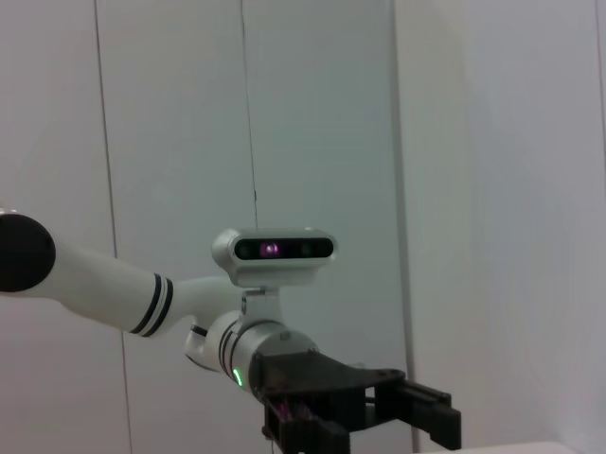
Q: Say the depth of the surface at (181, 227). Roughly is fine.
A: 135 centimetres
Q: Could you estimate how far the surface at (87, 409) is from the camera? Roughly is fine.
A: 133 centimetres
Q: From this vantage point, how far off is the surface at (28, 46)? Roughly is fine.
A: 134 centimetres
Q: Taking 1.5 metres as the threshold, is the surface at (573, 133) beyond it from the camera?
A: no
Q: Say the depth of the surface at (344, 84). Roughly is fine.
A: 135 centimetres
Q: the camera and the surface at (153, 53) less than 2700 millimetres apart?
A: yes
